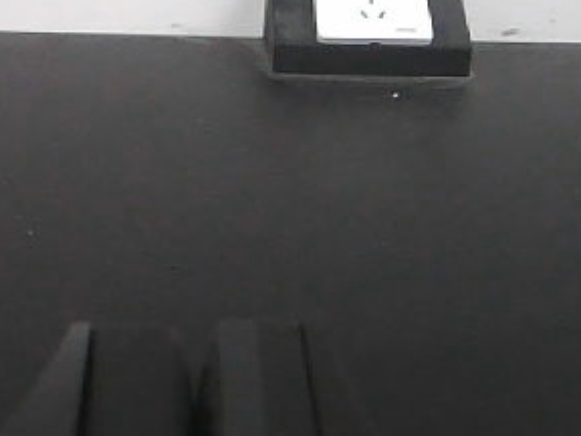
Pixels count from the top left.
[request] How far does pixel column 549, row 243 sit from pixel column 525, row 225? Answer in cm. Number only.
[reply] 2.0
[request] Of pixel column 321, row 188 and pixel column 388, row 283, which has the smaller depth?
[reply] pixel column 388, row 283
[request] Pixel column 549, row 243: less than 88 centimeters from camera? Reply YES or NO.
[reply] YES
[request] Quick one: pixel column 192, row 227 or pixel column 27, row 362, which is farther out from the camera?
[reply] pixel column 192, row 227
